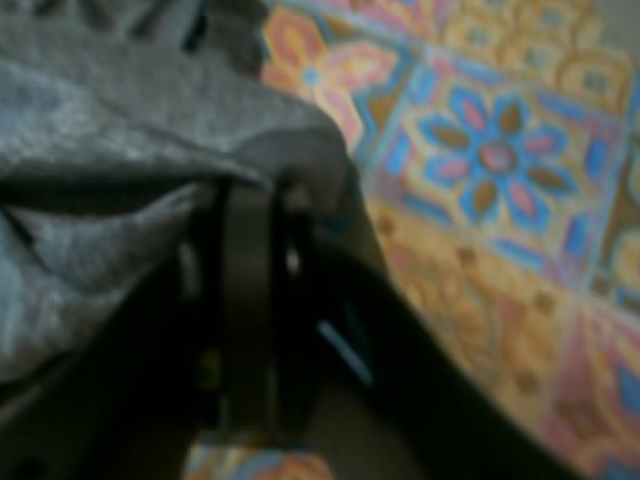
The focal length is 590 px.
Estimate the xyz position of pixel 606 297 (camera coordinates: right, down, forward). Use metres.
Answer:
(0.110, 0.023, 0.239)

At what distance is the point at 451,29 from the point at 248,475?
0.742 ft

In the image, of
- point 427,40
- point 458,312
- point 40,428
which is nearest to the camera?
point 40,428

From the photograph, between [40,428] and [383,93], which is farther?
[383,93]

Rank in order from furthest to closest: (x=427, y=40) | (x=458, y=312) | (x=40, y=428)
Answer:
1. (x=427, y=40)
2. (x=458, y=312)
3. (x=40, y=428)

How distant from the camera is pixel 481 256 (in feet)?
0.798

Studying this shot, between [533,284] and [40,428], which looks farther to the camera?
[533,284]

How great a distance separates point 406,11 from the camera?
299mm

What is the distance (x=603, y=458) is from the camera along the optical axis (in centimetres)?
21.0

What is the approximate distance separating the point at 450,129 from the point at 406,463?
0.223m

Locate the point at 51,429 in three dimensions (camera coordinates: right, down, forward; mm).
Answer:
(-30, 21, 61)

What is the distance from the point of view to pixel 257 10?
291 millimetres

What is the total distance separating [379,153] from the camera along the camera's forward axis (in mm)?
261

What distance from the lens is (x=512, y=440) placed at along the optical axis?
66 mm

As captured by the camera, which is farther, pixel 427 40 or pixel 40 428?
pixel 427 40

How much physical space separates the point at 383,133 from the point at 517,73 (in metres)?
0.074

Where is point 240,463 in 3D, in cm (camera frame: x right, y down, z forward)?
(-2.7, 7.7, 19.5)

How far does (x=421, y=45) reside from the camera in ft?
0.953

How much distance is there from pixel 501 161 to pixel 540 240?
3.9 centimetres

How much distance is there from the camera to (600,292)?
24.0 centimetres

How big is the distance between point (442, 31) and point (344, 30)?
48 mm

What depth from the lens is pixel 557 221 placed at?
0.830 feet

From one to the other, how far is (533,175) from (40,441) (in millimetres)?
241
